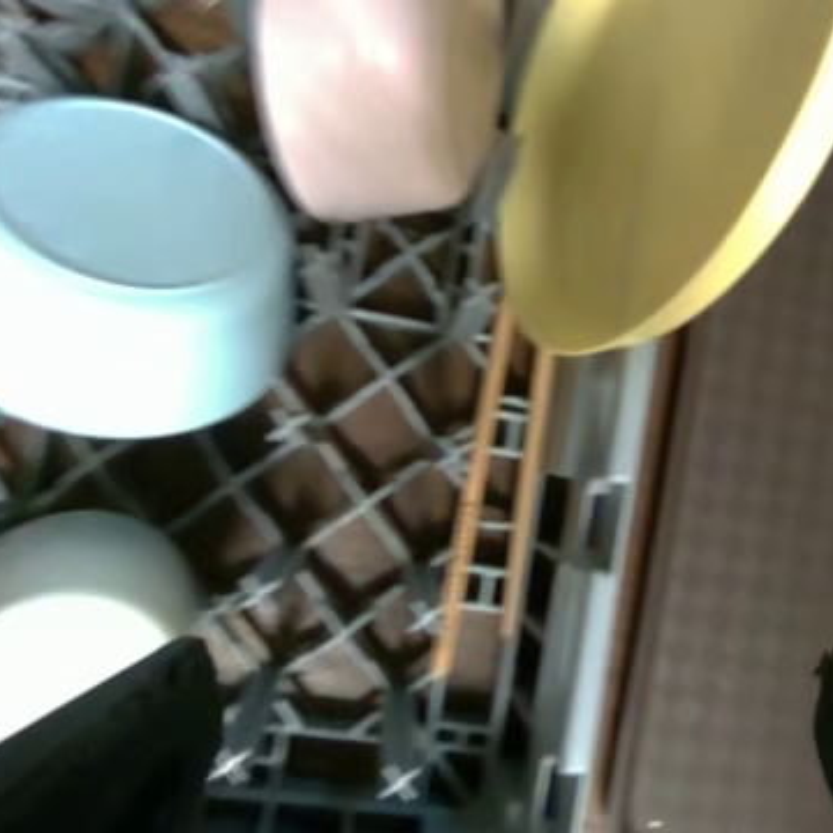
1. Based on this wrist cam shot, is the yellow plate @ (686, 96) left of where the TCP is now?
No
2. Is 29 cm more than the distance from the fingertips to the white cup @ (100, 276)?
Yes
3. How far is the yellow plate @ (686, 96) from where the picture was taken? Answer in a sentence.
The camera is separated from the yellow plate @ (686, 96) by 24.8 cm.
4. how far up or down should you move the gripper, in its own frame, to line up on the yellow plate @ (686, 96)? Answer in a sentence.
In tool coordinates, the vertical delta from the gripper's pointing axis to the yellow plate @ (686, 96) is 5.9 cm up.
